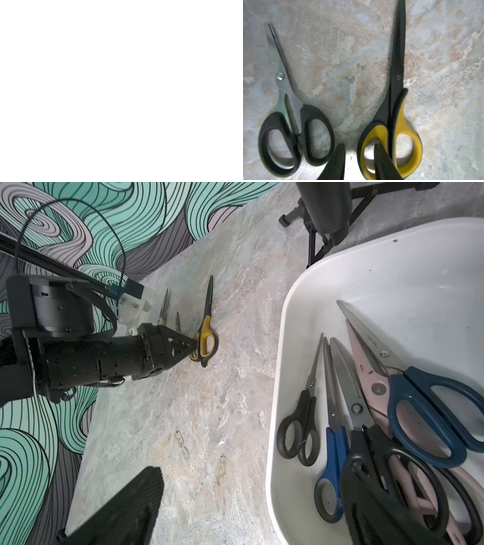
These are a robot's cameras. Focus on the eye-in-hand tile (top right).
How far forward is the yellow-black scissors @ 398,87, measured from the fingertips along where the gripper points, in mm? 26 mm
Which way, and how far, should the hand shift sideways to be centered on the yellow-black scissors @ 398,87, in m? 0.037 m to the right
